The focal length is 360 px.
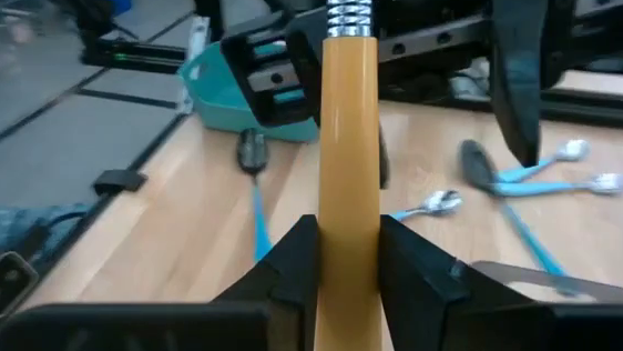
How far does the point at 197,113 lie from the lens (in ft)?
1.765

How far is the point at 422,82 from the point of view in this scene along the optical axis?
0.182 meters

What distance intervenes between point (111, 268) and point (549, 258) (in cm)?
42.2

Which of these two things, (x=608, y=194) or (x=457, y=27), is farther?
(x=608, y=194)

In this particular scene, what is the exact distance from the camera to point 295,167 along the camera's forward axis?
449 millimetres

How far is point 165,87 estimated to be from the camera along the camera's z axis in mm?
2331

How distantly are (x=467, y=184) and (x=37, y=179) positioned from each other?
2.022 m

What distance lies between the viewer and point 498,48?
0.117 m

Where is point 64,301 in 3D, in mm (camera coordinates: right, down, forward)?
(-219, 111, 317)

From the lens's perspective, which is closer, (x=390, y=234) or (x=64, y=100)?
(x=390, y=234)

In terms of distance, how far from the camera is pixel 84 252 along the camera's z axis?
0.356m

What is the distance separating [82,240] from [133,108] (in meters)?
2.066

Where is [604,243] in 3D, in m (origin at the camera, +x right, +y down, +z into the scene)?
(0.296, 0.069, 0.362)

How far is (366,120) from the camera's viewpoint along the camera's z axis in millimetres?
92

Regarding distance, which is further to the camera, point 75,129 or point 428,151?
point 75,129

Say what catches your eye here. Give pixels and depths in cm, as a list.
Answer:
- orange-handled spoon (349,177): 9.2 cm

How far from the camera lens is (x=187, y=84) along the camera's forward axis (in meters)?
0.479

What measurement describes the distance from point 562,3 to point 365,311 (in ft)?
0.432
